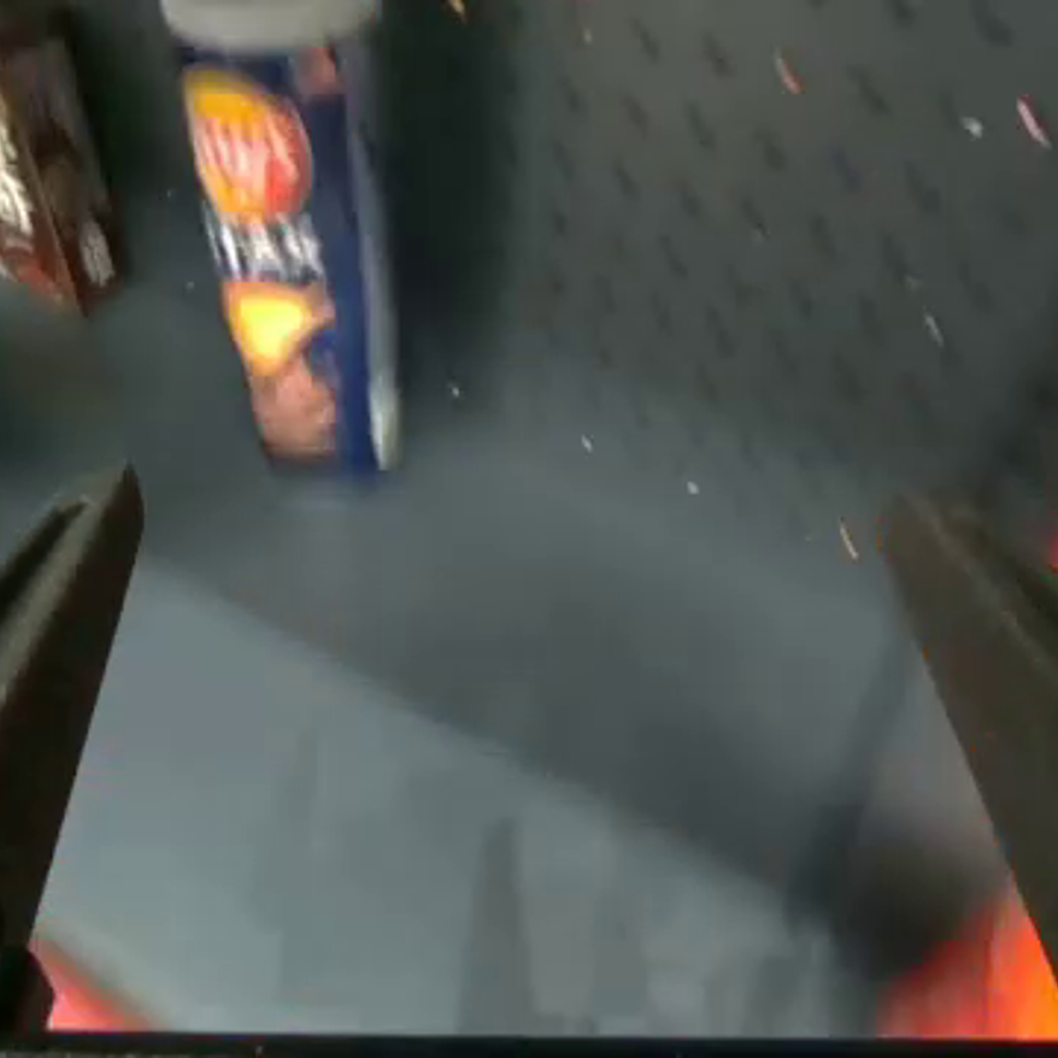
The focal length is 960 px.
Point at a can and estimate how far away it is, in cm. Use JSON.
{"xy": [280, 60], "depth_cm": 30.9}
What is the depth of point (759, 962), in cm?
30.9
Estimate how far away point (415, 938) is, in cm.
31.3
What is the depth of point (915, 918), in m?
0.320
